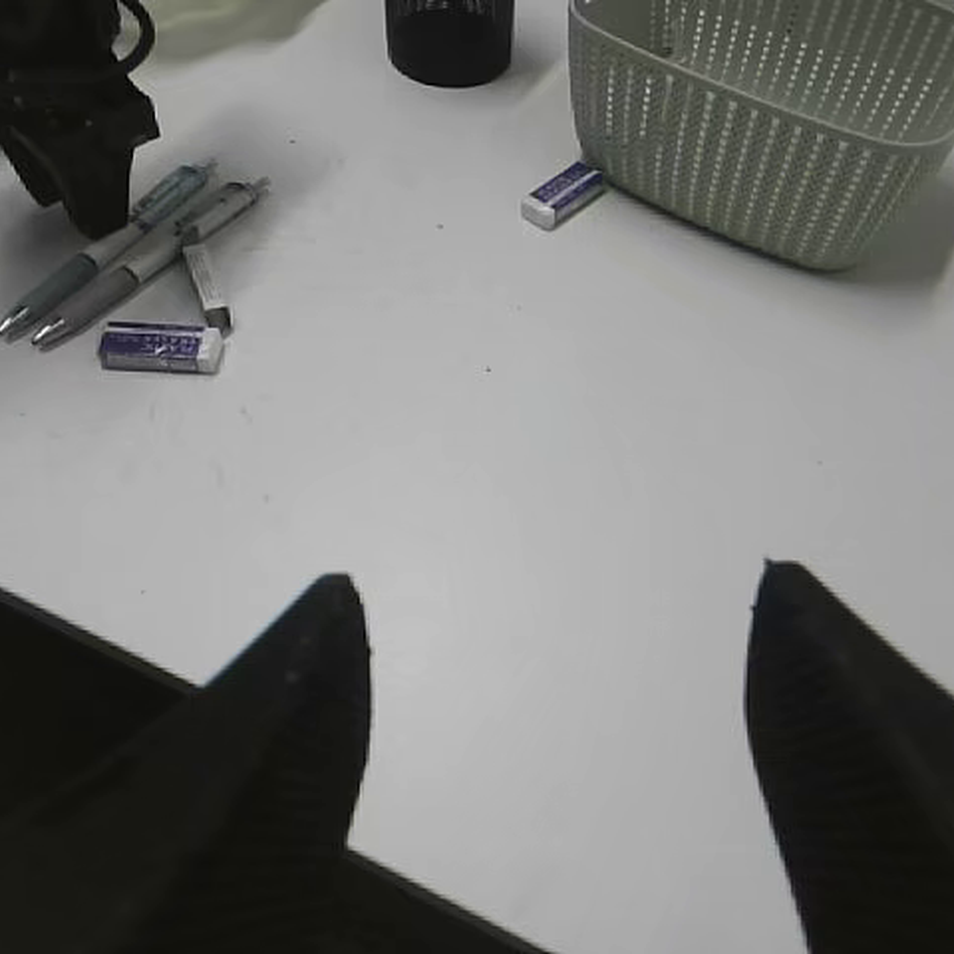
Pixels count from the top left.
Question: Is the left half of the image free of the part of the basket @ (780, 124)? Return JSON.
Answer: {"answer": "yes"}

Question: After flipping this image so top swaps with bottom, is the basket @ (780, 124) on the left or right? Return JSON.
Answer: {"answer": "right"}

